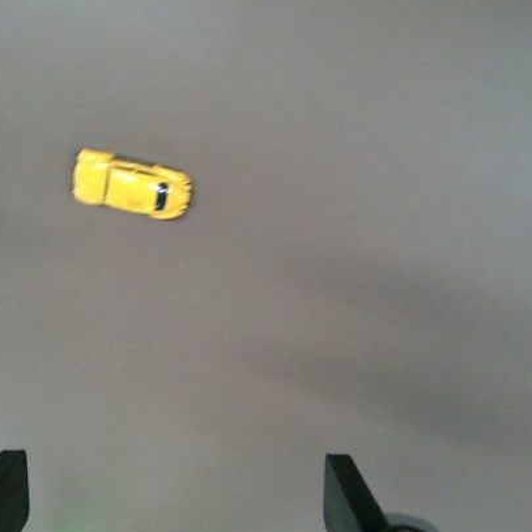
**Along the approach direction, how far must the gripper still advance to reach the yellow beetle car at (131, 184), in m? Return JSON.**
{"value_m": 0.287}

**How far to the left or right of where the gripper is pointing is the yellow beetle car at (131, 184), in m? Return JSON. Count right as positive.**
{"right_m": -0.057}

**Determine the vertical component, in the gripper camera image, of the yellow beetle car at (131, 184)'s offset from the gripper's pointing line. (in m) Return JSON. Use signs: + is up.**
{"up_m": 0.110}

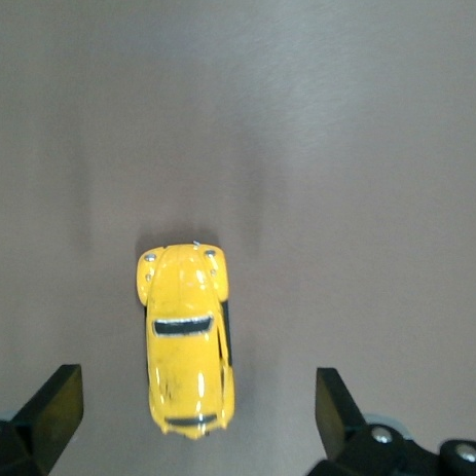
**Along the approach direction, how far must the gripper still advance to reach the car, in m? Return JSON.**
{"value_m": 0.029}

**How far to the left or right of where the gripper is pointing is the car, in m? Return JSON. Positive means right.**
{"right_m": -0.009}

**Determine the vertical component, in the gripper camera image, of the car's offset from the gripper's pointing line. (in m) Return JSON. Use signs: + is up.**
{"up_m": 0.004}

